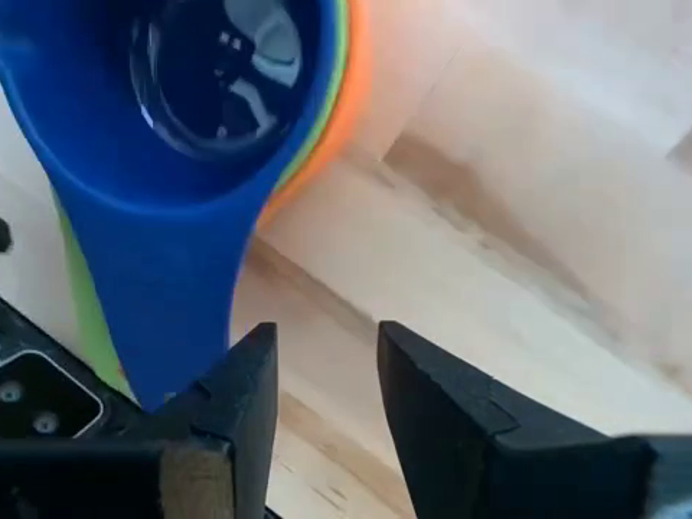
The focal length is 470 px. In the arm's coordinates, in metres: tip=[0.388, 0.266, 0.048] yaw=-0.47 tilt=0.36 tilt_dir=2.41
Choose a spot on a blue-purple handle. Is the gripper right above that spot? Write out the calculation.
Blue-purple handle: at (162, 378)
Going straight down, the gripper lands at: (373, 277)
Gap right in the picture ≈ -0.045 m
Gap up in the picture ≈ -0.016 m
Picture right, in the arm's axes = (cos(yaw), sin(yaw)) = (cos(-0.47), sin(-0.47)) = (0.892, -0.453)
Picture up, in the arm's axes = (-sin(yaw), cos(yaw)) = (0.453, 0.892)
Move = gap right · picture right + gap up · picture up = -0.045 · (0.892, -0.453) + (-0.016) · (0.453, 0.892) = (-0.047, 0.006) m
New position = tip + move = (0.388, 0.266) + (-0.047, 0.006) = (0.341, 0.272) m
Length of the move = √((-0.047)² + 0.006²) = 0.047 m
Lined up (within 0.02 m)? 0.047 ≥ 0.02, so no
